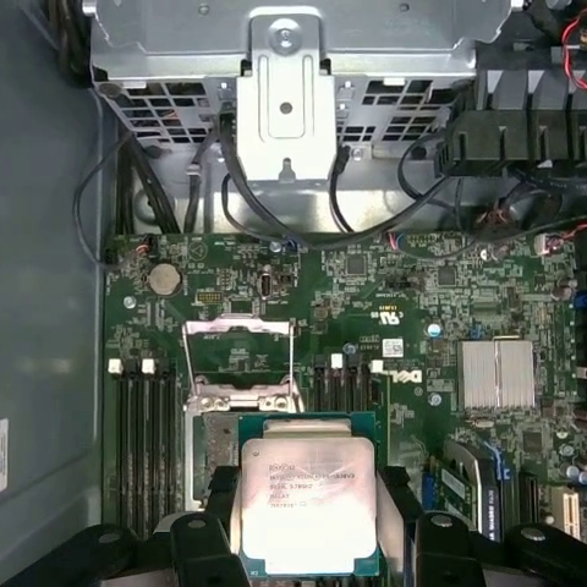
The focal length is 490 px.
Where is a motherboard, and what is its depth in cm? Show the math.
Position in the image: (228, 327)
Edges: (105, 377), (578, 396)
Size in the image = sqrt((578 - 105)^2 + (396 - 377)^2) = 473 px
True size: about 30.0 cm
Depth = focal length * true size / size in the image = 490 * 30.0 / 473 = 31.1 cm
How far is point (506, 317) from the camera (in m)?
0.310
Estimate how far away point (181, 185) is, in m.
0.335
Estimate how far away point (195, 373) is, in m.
0.309
